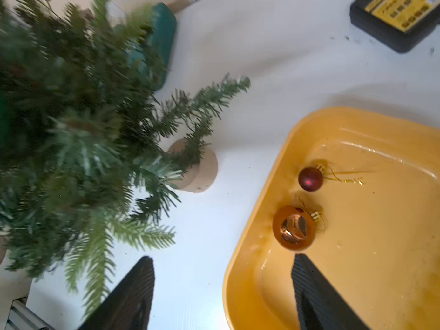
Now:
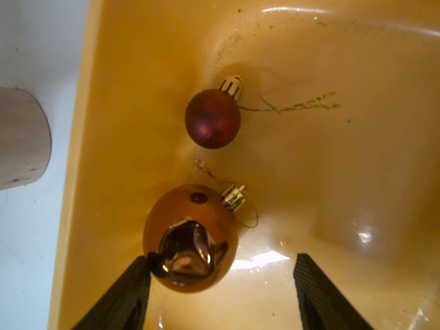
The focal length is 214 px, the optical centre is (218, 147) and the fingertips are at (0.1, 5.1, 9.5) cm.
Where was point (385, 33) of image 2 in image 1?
[392, 160]
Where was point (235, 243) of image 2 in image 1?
[313, 232]
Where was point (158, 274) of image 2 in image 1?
[277, 237]
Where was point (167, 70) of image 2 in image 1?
[296, 156]
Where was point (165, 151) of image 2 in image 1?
[286, 187]
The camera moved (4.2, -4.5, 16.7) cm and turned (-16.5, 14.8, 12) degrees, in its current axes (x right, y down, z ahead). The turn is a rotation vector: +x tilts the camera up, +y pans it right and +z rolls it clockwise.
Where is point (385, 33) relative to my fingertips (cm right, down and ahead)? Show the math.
In image 1: (392, 160)
Lens distortion: small
With the camera's turn undone = (392, 160) rotated by (16.5, -14.8, -12) degrees = (313, 73)
Disparity in x = 313 - 385 = -72 px
Pixels from centre = 313 - 218 = 95 px
Depth = (focal length * move right - pixels from centre * move ahead) / disparity = (214 * 4.2 - 95 * 16.7) / (-72) = (898.8 - 1586.5) / (-72) = -687.7 / (-72) = 9.6 cm
Right of the camera ≈ 7.5 cm
Down from the camera ≈ -4.8 cm
Offset = (right, down, depth) - fingertips = (7.5, -4.8, 9.6) - (0.1, 5.1, 9.5) = (7.4, -9.9, 0.1) cm
Is that point where the fingertips would close? no
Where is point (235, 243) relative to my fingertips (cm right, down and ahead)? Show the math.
In image 1: (313, 232)
Lens distortion: small
With the camera's turn undone = (313, 232) rotated by (16.5, -14.8, -12) degrees = (256, 150)
Disparity in y = 150 - 243 = -93 px
Pixels from centre = 150 - 147 = 3 px
Depth = (focal length * move down - pixels from centre * move ahead) / disparity = (214 * (-4.5) - 3 * 16.7) / (-93) = (-963 - 50.1) / (-93) = -1013.1 / (-93) = 10.9 cm
Right of the camera ≈ 0.9 cm
Down from the camera ≈ 4.6 cm
Offset = (right, down, depth) - fingertips = (0.9, 4.6, 10.9) - (0.1, 5.1, 9.5) = (0.8, -0.5, 1.4) cm
Is that point where the fingertips would close? maybe
